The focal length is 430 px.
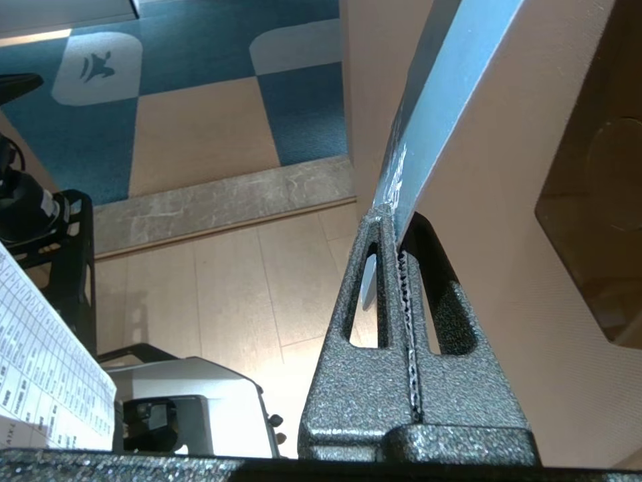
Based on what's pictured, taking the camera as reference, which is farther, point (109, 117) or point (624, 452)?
point (109, 117)

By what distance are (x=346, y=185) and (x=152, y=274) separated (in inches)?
26.18

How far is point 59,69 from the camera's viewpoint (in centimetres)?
221.8

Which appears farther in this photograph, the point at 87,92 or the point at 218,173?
the point at 87,92

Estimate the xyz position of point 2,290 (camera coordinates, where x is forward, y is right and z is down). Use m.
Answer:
(0.438, -0.306, 0.048)

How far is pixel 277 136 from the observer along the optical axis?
170.6 cm

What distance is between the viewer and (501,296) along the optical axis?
288mm

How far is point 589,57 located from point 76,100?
2.268m

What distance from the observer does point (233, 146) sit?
5.525ft

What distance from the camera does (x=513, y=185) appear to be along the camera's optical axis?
0.805ft

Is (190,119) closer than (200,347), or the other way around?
(200,347)

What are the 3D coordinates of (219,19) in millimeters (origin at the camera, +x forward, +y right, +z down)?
(2470, -569, -1244)

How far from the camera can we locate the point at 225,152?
5.473 ft

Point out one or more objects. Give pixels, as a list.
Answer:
- sign (437,100)

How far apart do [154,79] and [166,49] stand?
11.19 inches

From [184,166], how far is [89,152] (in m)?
0.416

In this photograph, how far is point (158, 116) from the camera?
186.0 centimetres

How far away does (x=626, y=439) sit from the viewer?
0.173 m
